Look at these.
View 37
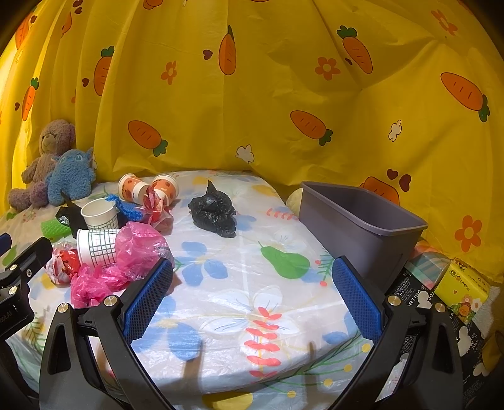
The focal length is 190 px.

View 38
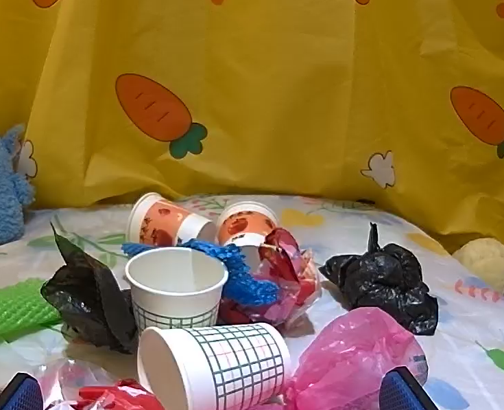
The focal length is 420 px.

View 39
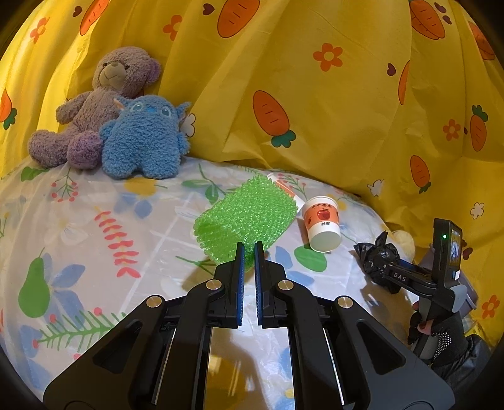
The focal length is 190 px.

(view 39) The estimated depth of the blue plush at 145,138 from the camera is 31 cm.
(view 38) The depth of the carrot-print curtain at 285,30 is 54 cm.
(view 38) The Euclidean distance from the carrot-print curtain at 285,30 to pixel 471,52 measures 35 cm.
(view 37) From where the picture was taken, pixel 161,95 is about 51 cm away.
